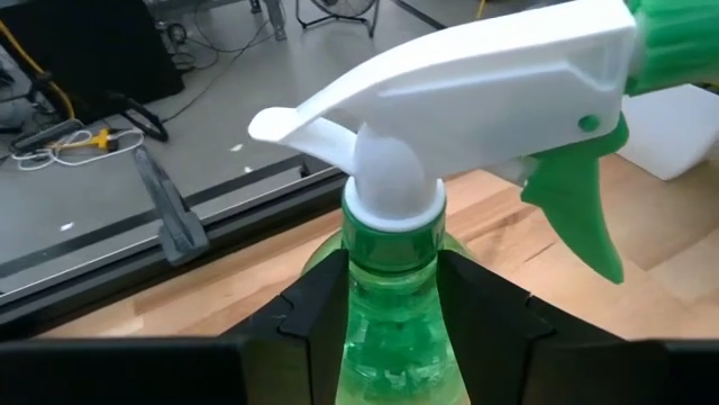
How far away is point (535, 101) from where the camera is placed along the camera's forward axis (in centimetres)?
7.6

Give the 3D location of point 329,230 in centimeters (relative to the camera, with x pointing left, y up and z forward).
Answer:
(2.2, -1.6, 24.1)

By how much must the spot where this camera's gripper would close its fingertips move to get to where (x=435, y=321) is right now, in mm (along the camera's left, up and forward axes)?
(-13, -18, 8)

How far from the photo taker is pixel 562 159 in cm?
9.1

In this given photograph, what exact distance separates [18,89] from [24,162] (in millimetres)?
352

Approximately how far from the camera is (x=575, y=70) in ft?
0.24

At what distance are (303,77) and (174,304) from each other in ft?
6.53

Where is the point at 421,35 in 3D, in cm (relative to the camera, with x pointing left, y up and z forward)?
(-37.4, 108.0, 229.6)

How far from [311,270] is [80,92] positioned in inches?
82.13

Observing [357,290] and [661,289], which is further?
[661,289]

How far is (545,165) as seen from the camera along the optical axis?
93 millimetres

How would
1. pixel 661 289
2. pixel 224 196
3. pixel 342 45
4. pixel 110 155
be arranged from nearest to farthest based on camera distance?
pixel 661 289 < pixel 224 196 < pixel 110 155 < pixel 342 45

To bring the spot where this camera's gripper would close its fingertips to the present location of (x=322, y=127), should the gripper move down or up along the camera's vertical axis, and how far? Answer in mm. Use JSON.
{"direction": "up", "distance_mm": 39}

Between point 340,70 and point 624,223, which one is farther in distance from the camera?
point 340,70

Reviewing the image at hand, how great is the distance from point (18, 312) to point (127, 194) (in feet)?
5.01

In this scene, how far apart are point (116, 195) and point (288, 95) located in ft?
3.06

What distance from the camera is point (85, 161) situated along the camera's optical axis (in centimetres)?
165.3

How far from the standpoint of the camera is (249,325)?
0.210ft

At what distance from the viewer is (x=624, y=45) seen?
6.9 cm

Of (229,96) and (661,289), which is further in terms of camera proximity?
(229,96)

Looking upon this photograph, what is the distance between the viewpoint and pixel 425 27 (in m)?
2.37

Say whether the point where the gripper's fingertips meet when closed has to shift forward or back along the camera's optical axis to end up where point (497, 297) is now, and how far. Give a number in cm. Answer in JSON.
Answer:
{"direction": "back", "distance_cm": 3.7}

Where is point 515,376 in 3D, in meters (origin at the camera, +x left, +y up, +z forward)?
(-0.027, -0.030, 0.063)

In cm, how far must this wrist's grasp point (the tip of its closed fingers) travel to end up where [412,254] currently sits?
1.1

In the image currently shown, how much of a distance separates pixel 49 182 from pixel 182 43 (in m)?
1.25

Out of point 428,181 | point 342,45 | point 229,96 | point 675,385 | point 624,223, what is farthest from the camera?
point 342,45

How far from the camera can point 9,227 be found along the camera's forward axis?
1418 millimetres
